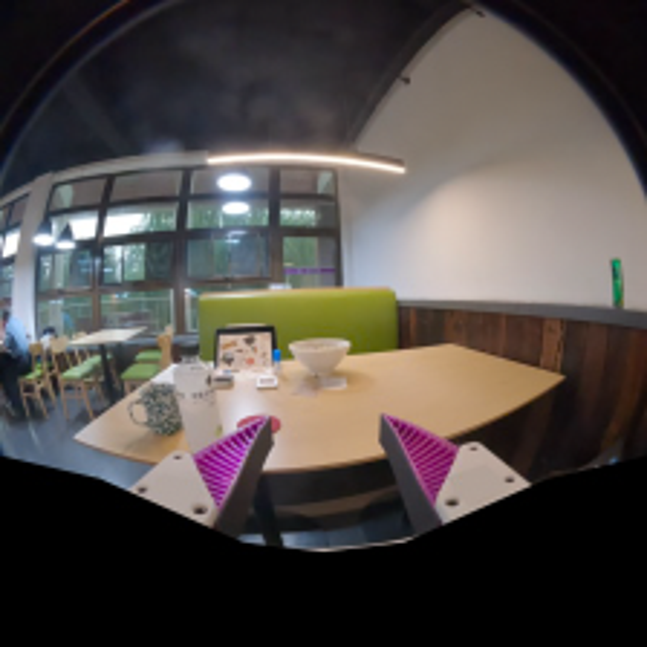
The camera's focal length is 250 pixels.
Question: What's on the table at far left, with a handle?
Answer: A patterned mug

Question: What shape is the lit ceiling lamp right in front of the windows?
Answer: Round

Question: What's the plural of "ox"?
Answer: Oxen

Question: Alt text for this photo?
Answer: A gripper with purple-ribbed fingers faces a wooden table holding a bowl and cups in a casual eatery.

Question: Would the worktop seen at (434, 400) be farther from the viewpoint than the surface at (275, 174)? (yes/no)
Answer: No

